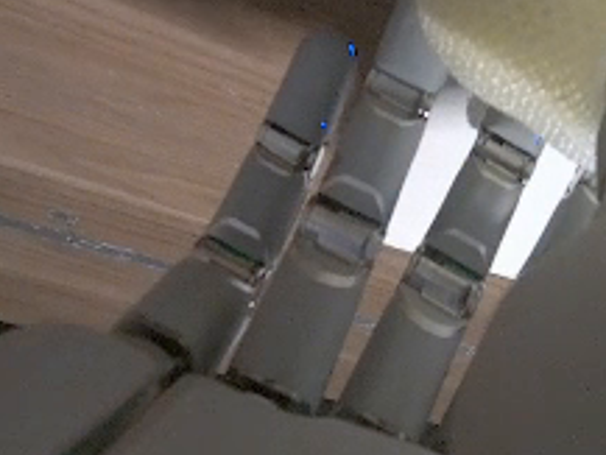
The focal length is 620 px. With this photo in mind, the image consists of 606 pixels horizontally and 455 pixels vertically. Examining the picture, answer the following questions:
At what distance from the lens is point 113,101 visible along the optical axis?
0.664 ft

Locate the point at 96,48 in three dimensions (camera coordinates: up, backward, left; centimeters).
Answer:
(4.4, -18.4, 5.4)

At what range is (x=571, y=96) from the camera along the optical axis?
98mm

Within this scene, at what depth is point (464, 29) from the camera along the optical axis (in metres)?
0.10

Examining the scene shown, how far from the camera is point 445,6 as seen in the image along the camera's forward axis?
0.10m

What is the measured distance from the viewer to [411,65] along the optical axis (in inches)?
4.66

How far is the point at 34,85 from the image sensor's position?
0.21 m

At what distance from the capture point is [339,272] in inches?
4.28

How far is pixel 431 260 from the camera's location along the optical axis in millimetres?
116

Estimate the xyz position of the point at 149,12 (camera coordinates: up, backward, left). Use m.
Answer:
(0.048, -0.165, 0.036)

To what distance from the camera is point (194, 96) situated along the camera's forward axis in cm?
18.9

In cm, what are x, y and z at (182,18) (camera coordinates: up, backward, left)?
(4.7, -16.4, 2.8)
